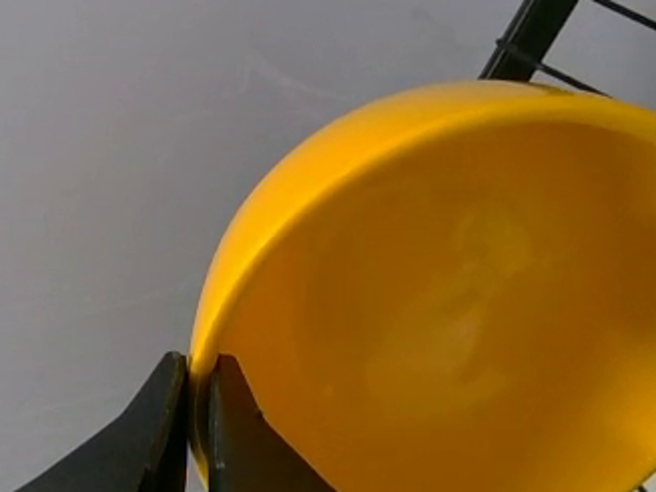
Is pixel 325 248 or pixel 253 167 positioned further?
pixel 253 167

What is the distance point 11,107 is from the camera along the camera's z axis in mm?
255

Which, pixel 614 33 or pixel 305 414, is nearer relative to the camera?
pixel 305 414

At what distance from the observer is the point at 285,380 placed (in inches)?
6.90

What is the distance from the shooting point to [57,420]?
0.289m

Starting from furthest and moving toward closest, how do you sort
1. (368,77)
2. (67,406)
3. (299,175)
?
(368,77)
(67,406)
(299,175)

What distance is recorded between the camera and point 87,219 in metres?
0.276

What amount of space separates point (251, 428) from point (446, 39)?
25.5 centimetres

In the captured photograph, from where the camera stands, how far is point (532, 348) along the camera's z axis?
0.620 ft

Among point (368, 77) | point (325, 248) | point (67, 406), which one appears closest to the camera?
point (325, 248)

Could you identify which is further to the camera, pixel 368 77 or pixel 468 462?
pixel 368 77

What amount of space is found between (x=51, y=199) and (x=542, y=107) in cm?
19.2

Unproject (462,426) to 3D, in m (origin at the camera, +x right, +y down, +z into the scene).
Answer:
(0.031, 0.043, 0.189)

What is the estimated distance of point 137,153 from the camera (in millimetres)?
279

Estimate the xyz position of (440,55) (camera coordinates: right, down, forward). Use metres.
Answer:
(0.044, -0.077, 0.327)

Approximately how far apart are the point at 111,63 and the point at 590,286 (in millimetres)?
174

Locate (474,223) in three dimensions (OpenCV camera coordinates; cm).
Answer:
(3.2, -0.5, 18.0)

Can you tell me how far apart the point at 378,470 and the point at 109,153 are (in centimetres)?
15.4

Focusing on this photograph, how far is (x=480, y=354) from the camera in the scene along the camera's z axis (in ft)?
0.625

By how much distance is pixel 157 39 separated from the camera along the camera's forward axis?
0.272 m

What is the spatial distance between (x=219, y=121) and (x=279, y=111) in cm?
2.5

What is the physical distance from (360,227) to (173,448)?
9.0cm

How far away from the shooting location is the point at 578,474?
0.181 meters
